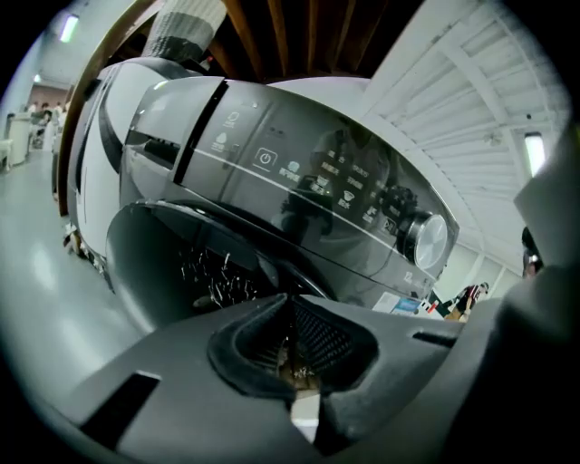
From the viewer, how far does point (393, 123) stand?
165.7cm
